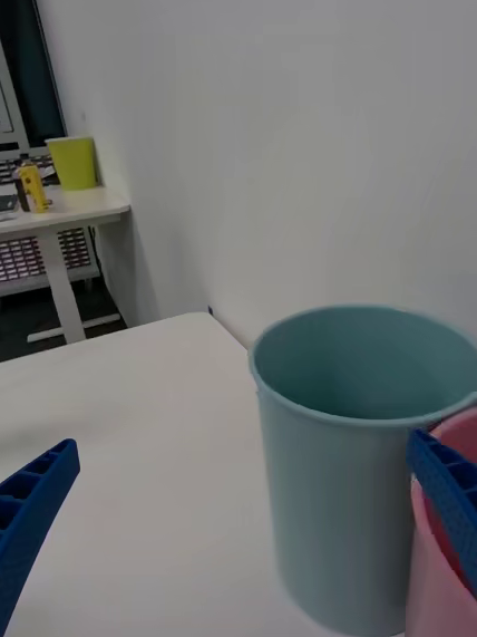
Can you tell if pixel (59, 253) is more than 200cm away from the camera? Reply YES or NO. NO
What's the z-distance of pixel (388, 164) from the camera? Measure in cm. approx. 37.1cm
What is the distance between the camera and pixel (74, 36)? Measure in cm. approx. 167.9cm
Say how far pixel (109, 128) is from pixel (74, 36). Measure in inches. approx. 20.0in
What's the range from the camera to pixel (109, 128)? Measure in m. approx. 1.501m
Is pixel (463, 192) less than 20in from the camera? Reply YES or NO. YES
